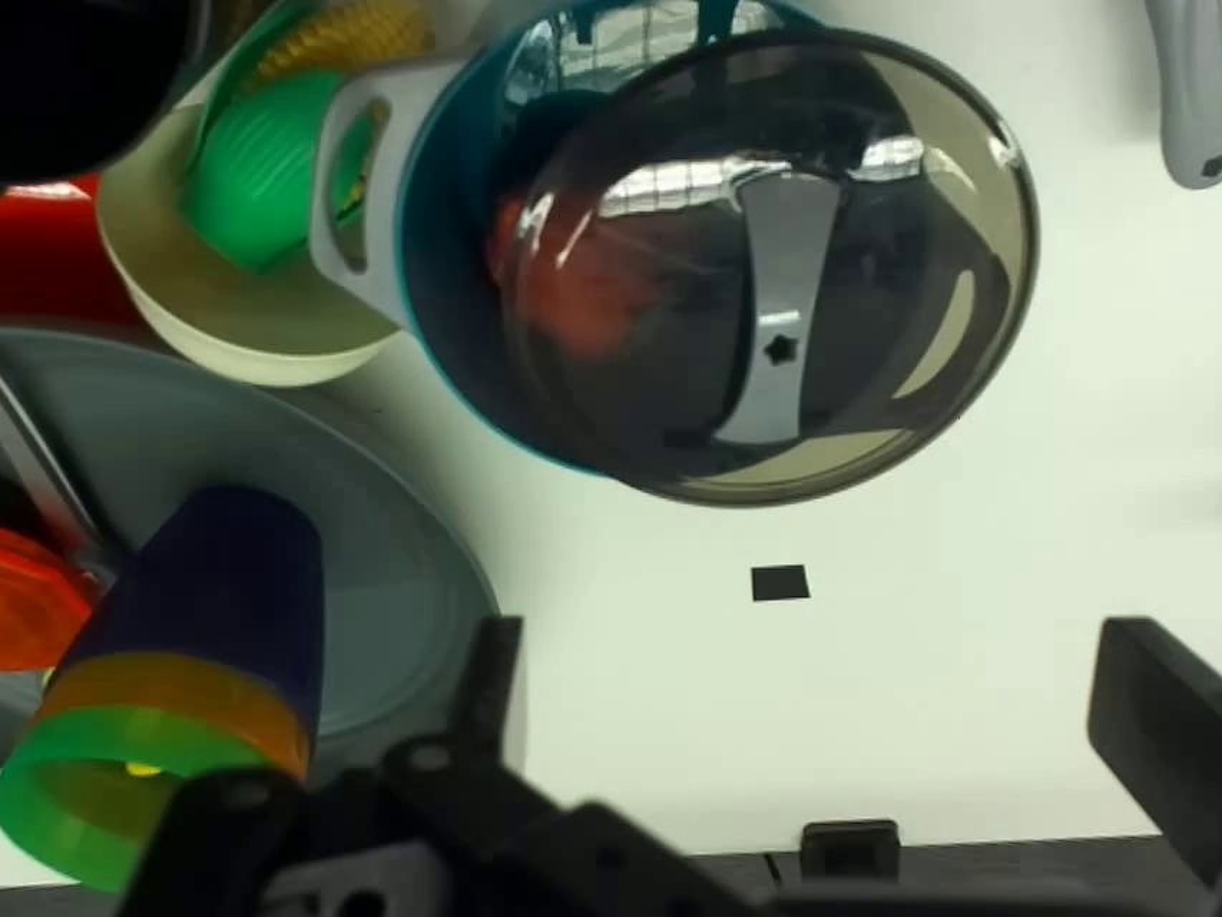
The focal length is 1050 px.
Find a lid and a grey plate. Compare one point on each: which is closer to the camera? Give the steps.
Lid: pixel (771, 255), depth ≈ 20.9 cm
Grey plate: pixel (159, 431), depth ≈ 33.4 cm
Depths: 20.9 < 33.4
Closer: lid
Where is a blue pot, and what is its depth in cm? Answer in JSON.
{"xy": [477, 109], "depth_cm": 21.0}
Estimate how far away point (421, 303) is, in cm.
23.1
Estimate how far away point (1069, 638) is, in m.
0.413
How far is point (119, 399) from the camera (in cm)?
32.6
